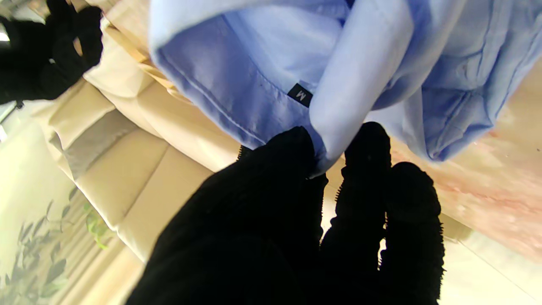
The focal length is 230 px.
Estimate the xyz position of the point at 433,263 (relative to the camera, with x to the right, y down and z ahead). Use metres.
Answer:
(0.064, 0.043, 0.092)

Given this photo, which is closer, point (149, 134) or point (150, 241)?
point (150, 241)

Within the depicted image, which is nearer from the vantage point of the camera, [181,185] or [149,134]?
[181,185]

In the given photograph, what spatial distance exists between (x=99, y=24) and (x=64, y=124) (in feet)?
2.437

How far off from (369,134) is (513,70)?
0.080 m

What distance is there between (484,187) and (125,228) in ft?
1.959

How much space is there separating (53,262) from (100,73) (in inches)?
24.45

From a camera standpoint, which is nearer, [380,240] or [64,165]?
[380,240]

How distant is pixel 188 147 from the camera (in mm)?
529

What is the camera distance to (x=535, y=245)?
0.783ft

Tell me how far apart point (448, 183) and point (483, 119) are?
0.438 ft

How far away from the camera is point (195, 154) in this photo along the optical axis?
0.516 metres

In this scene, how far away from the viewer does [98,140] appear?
655 millimetres

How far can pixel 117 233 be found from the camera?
495mm

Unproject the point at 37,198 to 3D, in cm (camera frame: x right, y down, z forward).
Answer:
(-64.0, 11.6, 61.6)

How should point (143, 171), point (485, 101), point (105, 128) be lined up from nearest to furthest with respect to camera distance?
point (485, 101) → point (143, 171) → point (105, 128)

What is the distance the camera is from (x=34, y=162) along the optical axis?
2.280 ft

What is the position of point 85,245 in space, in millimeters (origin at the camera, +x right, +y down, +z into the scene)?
(-416, 197, 504)

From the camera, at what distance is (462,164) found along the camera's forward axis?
0.669ft

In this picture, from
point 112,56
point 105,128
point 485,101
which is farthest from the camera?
point 112,56

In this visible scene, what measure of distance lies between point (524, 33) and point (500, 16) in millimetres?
13

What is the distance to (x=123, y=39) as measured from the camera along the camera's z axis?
2.824ft

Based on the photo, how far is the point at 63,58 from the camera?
190 millimetres
